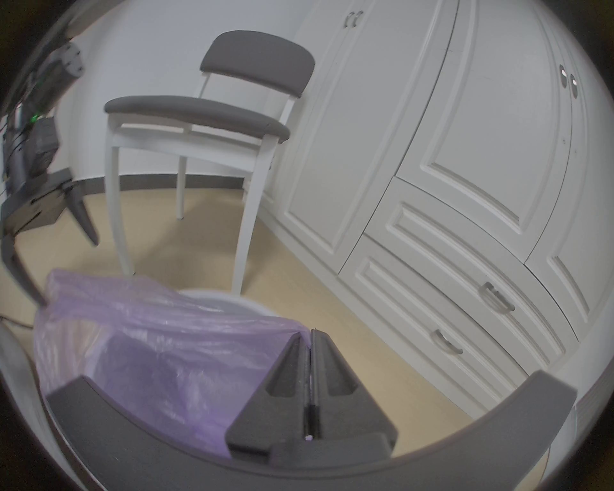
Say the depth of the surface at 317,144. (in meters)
0.544 m
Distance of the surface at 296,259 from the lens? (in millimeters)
706 mm
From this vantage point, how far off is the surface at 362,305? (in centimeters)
52.4 cm
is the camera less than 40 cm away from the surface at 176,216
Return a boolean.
false
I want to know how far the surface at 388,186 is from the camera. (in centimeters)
40.6 cm
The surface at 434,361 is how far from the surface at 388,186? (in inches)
21.1 in
